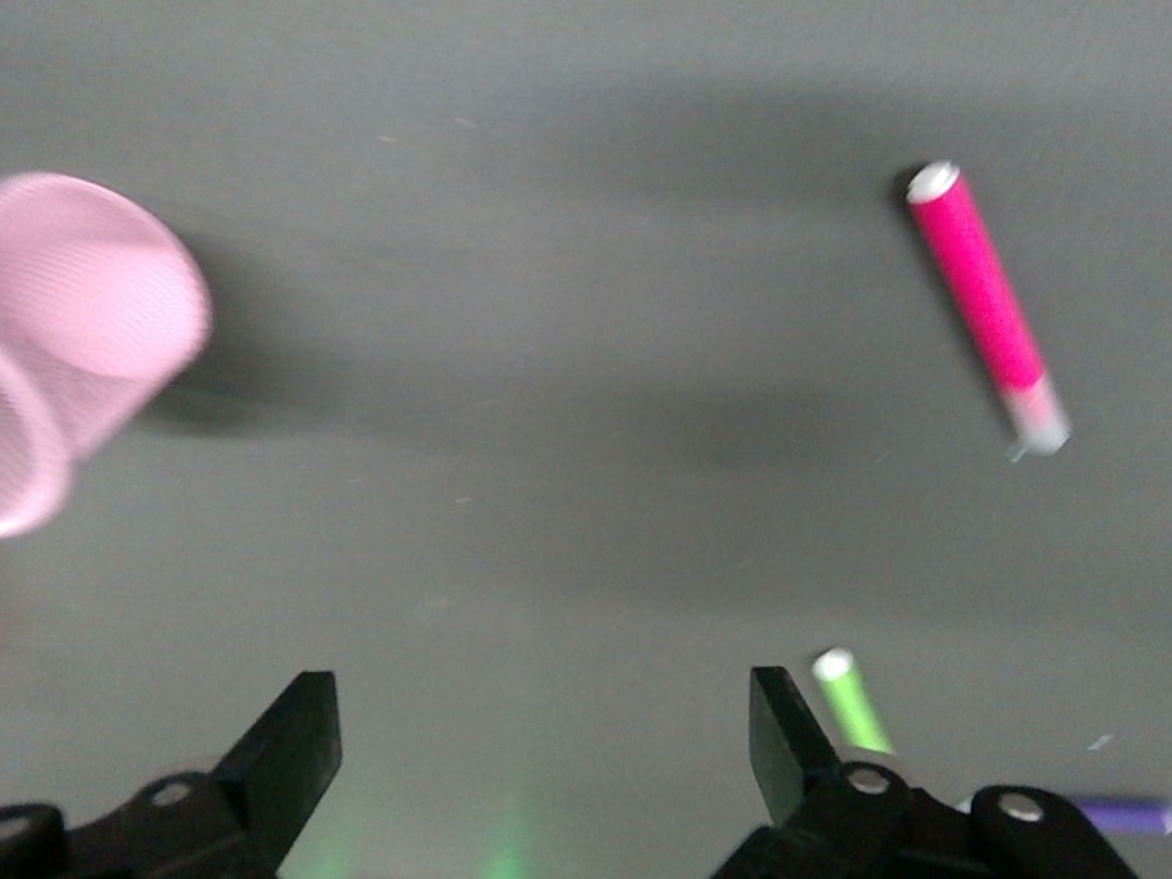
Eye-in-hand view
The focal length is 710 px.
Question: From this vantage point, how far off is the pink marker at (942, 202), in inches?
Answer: around 9.4 in

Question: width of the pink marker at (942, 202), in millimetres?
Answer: around 18 mm

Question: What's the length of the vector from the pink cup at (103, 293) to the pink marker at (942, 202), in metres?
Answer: around 0.311 m

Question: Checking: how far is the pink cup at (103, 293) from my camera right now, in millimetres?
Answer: around 273 mm

